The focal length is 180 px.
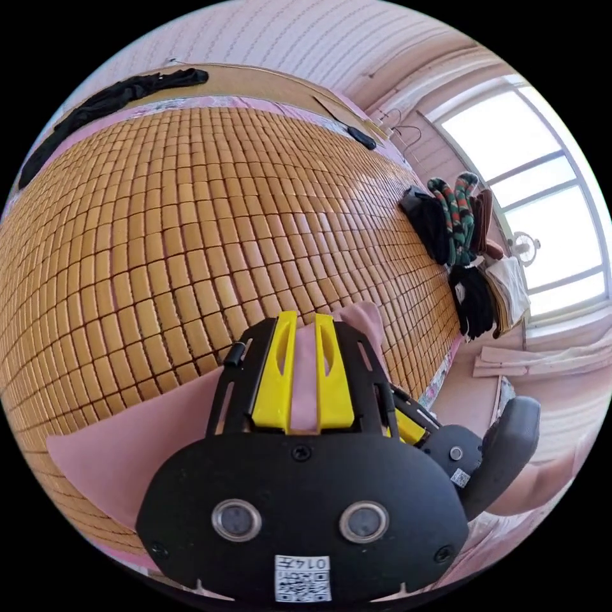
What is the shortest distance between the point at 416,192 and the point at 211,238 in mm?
640

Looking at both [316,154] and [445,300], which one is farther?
[445,300]

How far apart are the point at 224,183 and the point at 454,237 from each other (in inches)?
24.18

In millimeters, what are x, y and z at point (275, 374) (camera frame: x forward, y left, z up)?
(77, 15, -28)

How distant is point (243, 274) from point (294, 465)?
0.184 meters

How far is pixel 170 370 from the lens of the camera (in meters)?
0.134

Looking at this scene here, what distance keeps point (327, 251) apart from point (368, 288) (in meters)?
0.093

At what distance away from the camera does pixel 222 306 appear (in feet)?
0.562

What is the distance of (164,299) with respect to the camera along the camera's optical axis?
0.467ft

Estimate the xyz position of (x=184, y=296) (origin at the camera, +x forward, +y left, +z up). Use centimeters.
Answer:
(15.3, 12.4, 1.6)

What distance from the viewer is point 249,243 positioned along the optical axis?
0.653 ft

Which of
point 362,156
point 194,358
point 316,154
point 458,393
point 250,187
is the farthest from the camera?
point 458,393

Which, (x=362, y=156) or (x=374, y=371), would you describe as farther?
(x=362, y=156)

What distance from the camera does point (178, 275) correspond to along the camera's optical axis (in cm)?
15.3

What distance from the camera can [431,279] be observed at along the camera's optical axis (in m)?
0.445

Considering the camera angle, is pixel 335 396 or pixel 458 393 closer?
pixel 335 396

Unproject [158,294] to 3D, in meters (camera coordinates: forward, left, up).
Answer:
(0.140, 0.150, 0.018)

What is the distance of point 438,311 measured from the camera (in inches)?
16.91

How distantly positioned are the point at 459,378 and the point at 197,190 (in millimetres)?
1897

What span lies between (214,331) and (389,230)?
0.419 meters

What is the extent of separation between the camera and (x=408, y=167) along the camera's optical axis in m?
0.707

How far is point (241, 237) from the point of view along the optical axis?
7.69 inches

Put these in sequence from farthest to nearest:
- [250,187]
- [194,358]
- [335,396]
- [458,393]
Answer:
[458,393]
[250,187]
[194,358]
[335,396]
